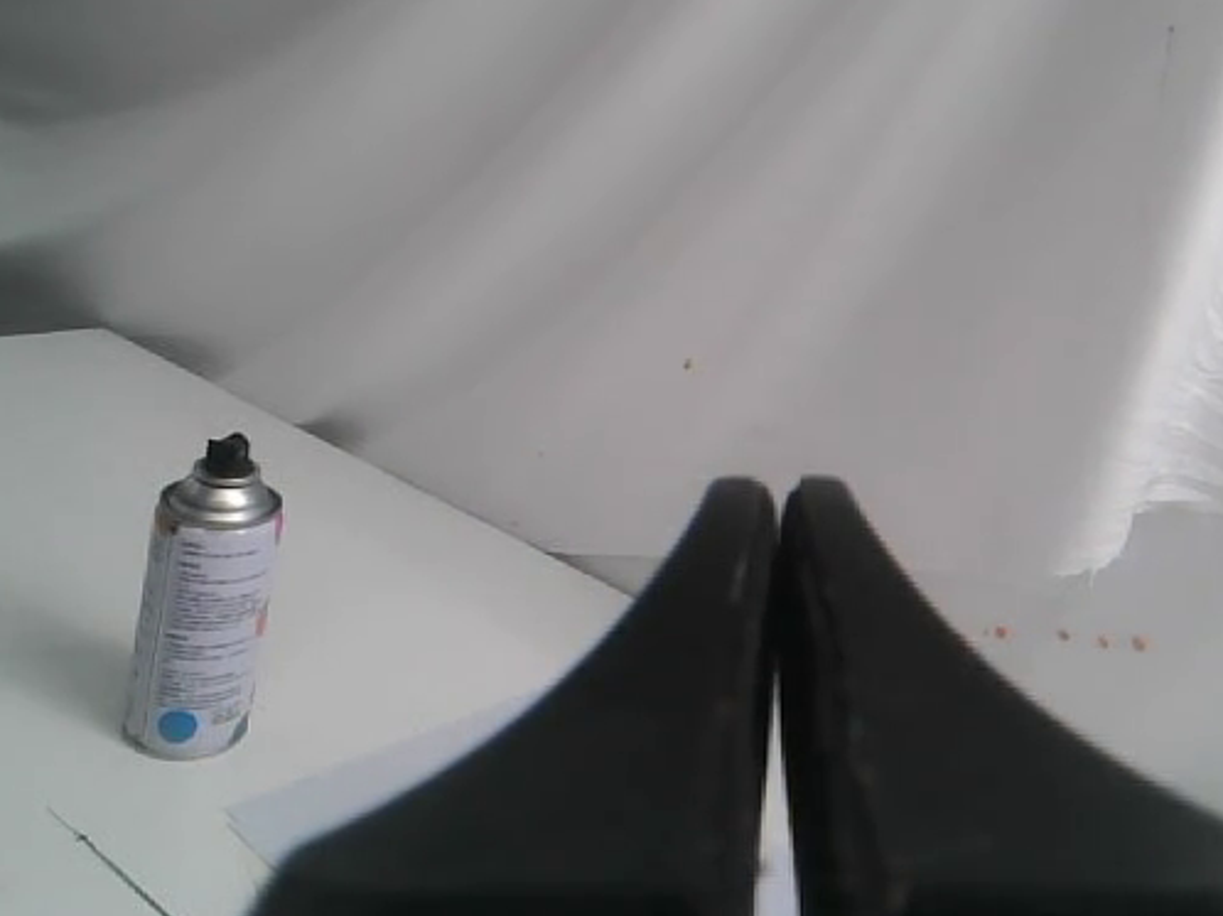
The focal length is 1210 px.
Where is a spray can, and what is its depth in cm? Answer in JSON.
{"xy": [200, 612], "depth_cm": 59.5}
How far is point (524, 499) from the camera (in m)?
0.937
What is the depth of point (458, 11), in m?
0.901
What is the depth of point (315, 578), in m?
0.817
